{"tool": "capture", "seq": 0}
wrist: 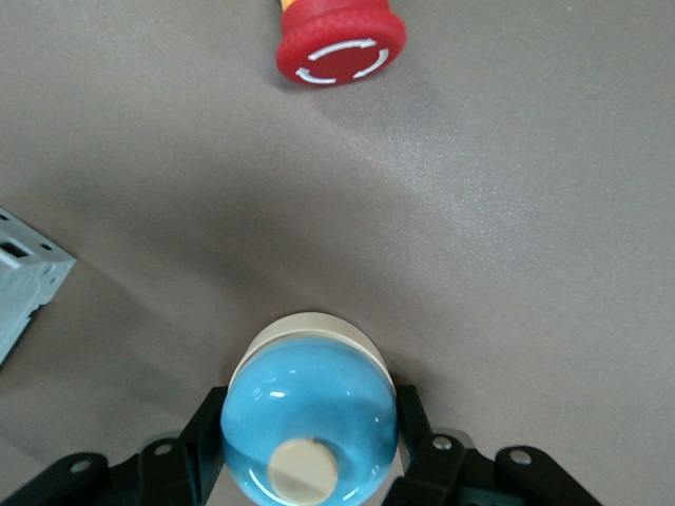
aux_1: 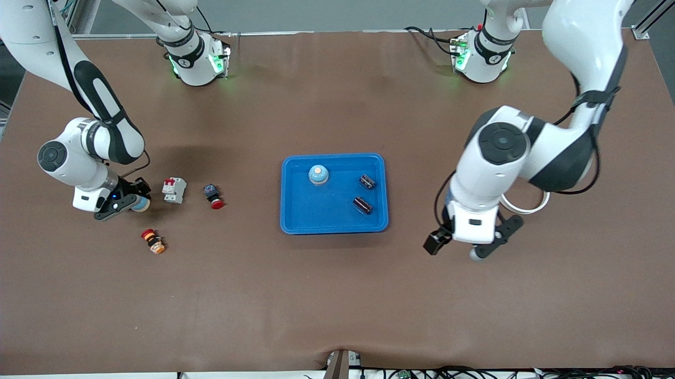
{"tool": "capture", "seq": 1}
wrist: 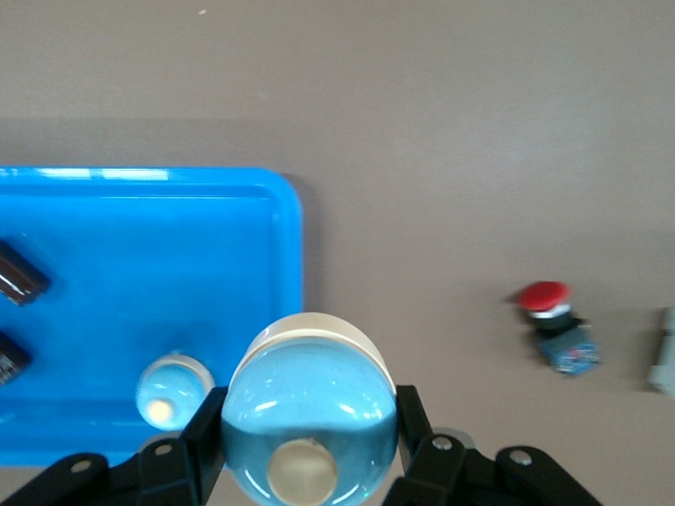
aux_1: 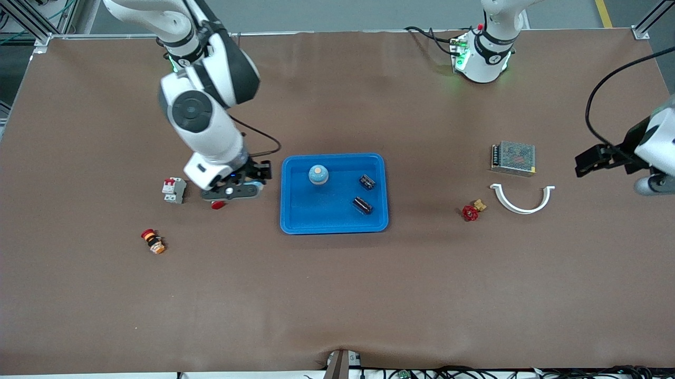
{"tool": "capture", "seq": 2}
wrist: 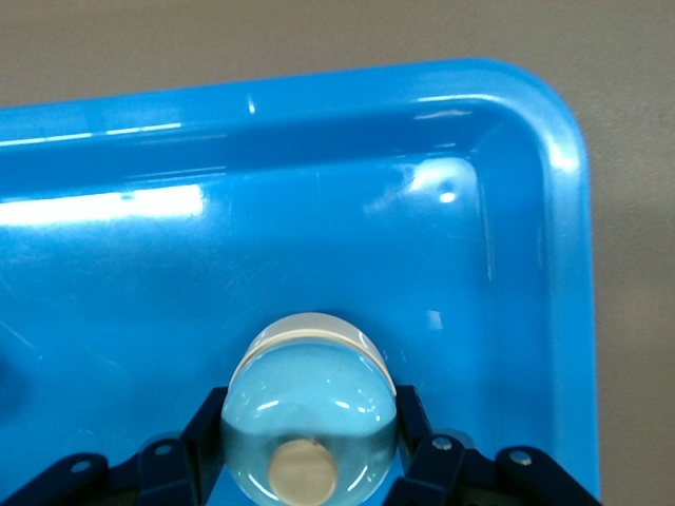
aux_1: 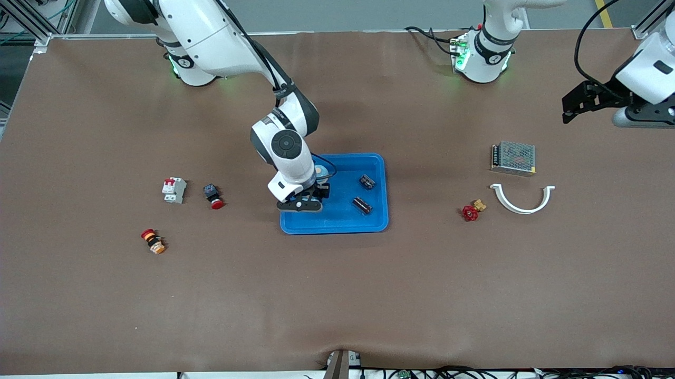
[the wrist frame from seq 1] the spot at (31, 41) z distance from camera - 33.5cm
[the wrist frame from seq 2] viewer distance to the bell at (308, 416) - 11.7cm
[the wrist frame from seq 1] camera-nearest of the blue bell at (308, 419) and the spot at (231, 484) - the blue bell at (308, 419)
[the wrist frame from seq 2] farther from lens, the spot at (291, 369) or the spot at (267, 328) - the spot at (267, 328)
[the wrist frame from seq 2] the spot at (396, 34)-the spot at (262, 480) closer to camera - the spot at (262, 480)
